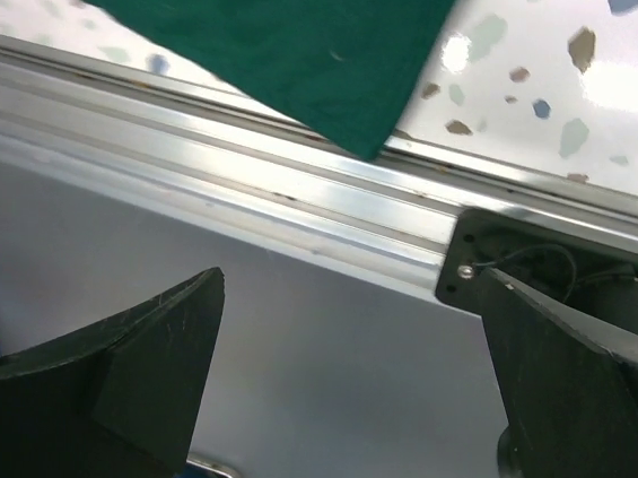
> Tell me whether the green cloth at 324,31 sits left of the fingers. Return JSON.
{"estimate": true}
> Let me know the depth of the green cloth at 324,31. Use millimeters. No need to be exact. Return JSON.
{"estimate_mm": 227}
